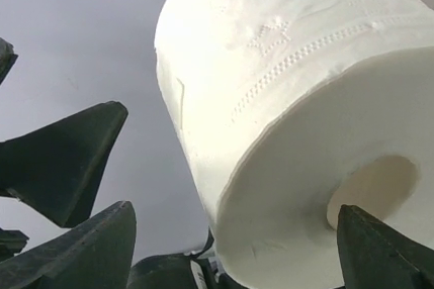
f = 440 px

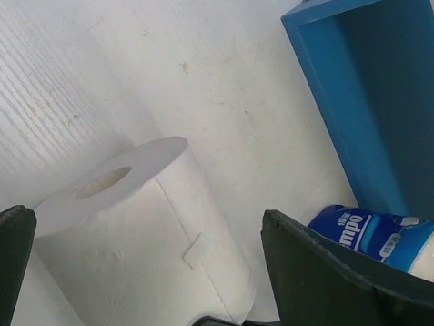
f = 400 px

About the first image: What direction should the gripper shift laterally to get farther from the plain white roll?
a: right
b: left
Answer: b: left
